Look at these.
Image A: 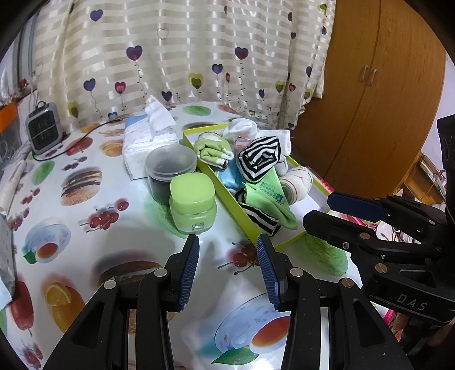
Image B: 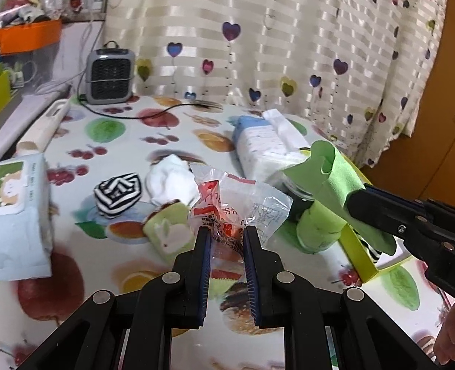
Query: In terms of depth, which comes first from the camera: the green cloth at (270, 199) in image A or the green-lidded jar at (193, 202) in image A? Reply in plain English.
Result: Between the green cloth at (270, 199) in image A and the green-lidded jar at (193, 202) in image A, the one that comes first in depth is the green-lidded jar.
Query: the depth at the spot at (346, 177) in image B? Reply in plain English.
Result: From where the picture was taken, the spot at (346, 177) in image B is about 12.3 centimeters away.
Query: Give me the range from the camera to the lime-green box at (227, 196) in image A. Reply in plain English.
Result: The image puts the lime-green box at (227, 196) in image A at a depth of 23.0 centimeters.
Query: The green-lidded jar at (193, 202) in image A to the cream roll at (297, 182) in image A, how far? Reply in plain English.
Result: The distance from the green-lidded jar at (193, 202) in image A to the cream roll at (297, 182) in image A is 14.9 centimeters.
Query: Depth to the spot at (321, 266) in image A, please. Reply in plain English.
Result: By my estimate, the spot at (321, 266) in image A is 19.7 centimeters from the camera.
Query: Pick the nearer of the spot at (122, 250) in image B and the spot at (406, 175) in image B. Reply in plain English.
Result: When the spot at (122, 250) in image B and the spot at (406, 175) in image B are compared by distance to the camera, the closer is the spot at (122, 250) in image B.
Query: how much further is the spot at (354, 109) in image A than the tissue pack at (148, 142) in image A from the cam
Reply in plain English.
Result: Compared with the tissue pack at (148, 142) in image A, the spot at (354, 109) in image A is farther from the lens by 41.9 centimeters.
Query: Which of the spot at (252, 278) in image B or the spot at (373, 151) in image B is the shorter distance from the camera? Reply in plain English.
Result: Of the spot at (252, 278) in image B and the spot at (373, 151) in image B, the lower depth value goes to the spot at (252, 278) in image B.
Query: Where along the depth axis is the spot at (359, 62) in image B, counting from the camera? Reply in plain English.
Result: The distance from the camera to the spot at (359, 62) in image B is 72.5 centimeters.
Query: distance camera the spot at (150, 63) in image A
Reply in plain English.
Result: The distance from the camera to the spot at (150, 63) in image A comes out to 47.2 centimeters.
